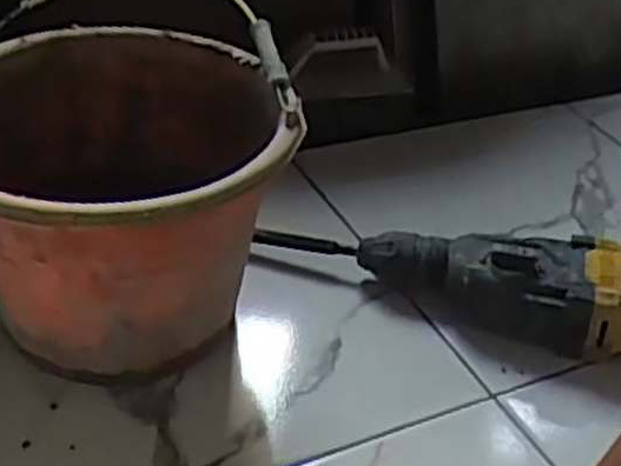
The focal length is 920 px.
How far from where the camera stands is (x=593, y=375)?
2.557 ft

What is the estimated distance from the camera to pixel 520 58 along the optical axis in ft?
4.11

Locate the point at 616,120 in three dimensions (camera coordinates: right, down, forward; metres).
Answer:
(0.397, -0.146, 1.169)

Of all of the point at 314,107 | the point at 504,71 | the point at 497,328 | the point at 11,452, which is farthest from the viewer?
the point at 504,71

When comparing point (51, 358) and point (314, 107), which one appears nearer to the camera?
point (51, 358)

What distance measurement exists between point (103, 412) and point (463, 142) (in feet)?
1.83

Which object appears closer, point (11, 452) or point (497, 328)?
point (11, 452)

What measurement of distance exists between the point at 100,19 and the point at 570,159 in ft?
1.89

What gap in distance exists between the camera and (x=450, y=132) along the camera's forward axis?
1091 mm

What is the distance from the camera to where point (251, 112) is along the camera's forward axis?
0.81 meters

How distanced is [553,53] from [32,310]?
87.1 cm

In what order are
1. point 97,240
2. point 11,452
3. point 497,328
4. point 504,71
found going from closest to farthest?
point 97,240 → point 11,452 → point 497,328 → point 504,71

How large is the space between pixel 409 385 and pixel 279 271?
179 mm

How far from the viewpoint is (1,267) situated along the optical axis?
0.67 m

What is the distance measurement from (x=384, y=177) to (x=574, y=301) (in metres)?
0.35

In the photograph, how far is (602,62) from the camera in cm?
129.3

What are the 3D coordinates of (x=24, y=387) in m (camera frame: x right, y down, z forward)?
(-0.220, 0.119, 0.727)

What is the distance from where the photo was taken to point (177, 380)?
0.74 m

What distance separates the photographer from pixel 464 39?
1175 mm

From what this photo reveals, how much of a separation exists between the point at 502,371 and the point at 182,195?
13.37 inches

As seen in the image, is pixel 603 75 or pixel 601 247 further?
pixel 603 75

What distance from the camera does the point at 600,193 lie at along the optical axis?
3.313 ft

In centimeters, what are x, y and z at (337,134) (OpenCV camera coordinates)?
(3.2, -11.6, 107.9)
